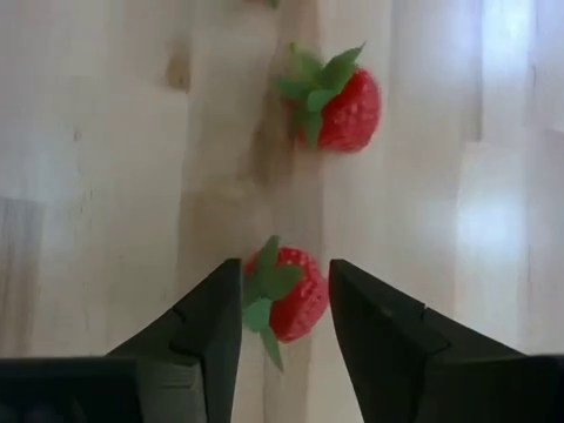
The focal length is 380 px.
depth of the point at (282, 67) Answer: About 15.4 cm.
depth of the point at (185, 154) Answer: About 14.0 cm.
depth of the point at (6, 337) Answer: About 11.8 cm.
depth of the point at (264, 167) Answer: About 15.0 cm.
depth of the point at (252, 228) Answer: About 14.8 cm.
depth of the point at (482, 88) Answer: About 19.4 cm.
